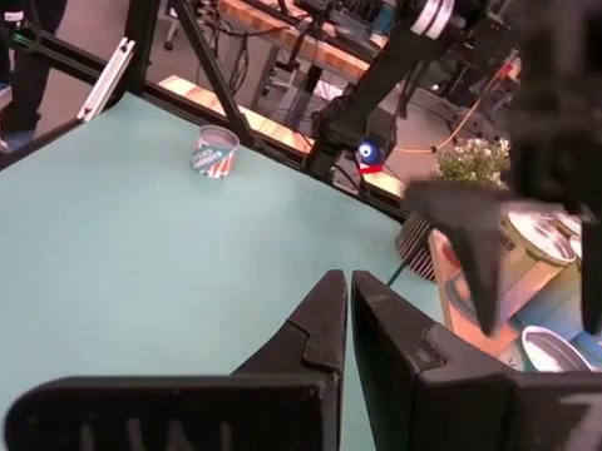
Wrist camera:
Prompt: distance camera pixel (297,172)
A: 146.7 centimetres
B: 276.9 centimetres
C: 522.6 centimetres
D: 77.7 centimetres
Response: D

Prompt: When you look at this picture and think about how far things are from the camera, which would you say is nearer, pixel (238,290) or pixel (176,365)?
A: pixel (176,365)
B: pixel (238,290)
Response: A

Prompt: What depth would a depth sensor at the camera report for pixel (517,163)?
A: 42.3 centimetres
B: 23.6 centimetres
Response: B

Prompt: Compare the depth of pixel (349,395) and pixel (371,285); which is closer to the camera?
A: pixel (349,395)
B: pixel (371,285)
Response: B

